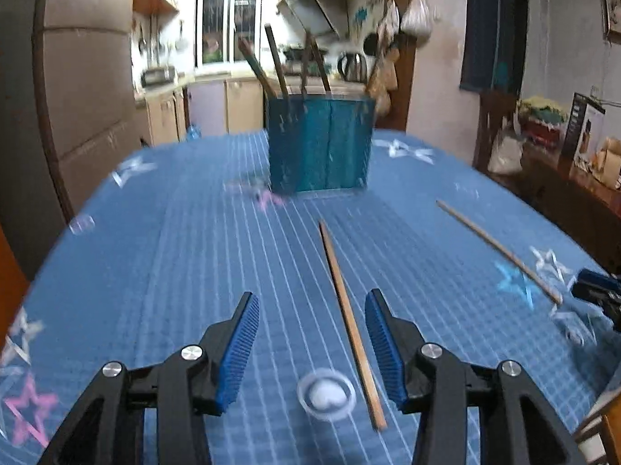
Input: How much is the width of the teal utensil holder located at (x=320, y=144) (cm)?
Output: The width of the teal utensil holder located at (x=320, y=144) is 14.0 centimeters.
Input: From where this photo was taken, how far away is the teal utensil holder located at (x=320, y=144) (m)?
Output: The teal utensil holder located at (x=320, y=144) is at a depth of 0.346 meters.
